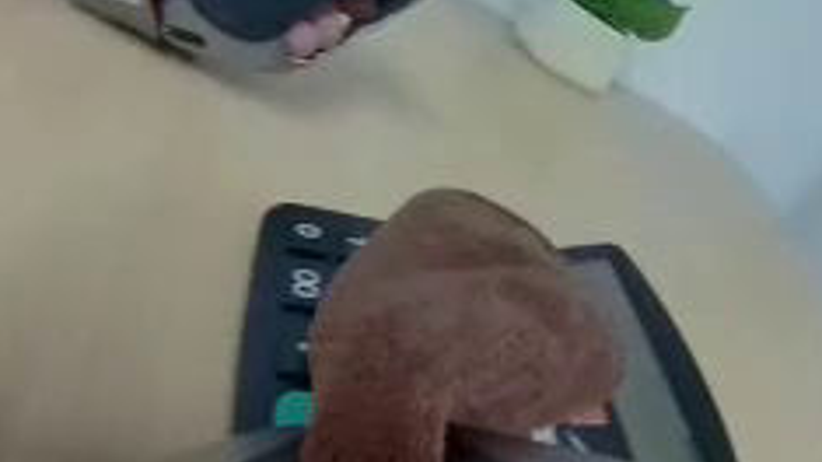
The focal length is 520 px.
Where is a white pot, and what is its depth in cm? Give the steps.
Position in the image: (585, 50)
Edge pixels: (521, 11), (620, 71)
Apparent size = sqrt((620 - 521)**2 + (71 - 11)**2) = 116 px
True size ~ 13.3 cm
Depth = focal length * true size / apparent size = 520 * 13.3 / 116 = 59.6 cm
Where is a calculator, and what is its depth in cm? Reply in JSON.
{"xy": [662, 425], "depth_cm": 15.0}
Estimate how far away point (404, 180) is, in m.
0.257
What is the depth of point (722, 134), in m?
0.867
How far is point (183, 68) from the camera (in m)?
0.232
